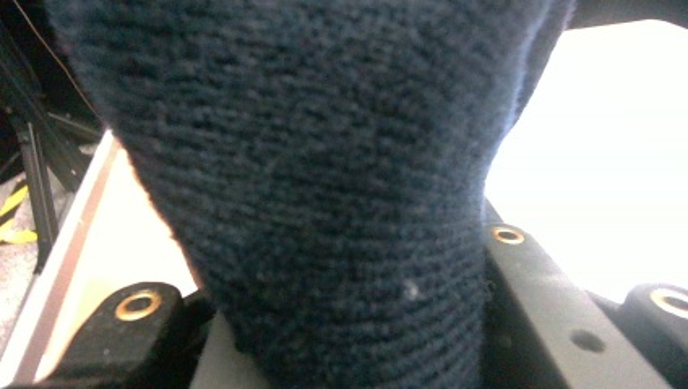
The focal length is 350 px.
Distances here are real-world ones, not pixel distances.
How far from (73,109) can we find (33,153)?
17.4 cm

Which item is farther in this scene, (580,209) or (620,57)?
(620,57)

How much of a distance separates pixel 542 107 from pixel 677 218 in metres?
0.182

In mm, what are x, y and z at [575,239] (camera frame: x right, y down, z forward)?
(179, 34, 271)

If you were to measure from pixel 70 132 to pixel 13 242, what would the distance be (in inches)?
14.07

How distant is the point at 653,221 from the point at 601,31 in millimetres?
484

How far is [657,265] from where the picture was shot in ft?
0.835

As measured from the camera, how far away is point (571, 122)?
39.4 cm

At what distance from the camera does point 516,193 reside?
307 millimetres

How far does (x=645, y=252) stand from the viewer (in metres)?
0.263

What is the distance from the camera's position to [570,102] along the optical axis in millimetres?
427

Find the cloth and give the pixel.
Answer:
(325, 162)

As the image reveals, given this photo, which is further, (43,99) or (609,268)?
(43,99)

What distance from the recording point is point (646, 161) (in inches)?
13.52

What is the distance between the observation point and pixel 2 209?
1.081 m

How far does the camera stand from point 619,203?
0.985ft

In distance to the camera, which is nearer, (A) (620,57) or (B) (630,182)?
(B) (630,182)

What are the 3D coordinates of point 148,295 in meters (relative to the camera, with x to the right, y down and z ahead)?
(-0.040, 0.021, 0.071)
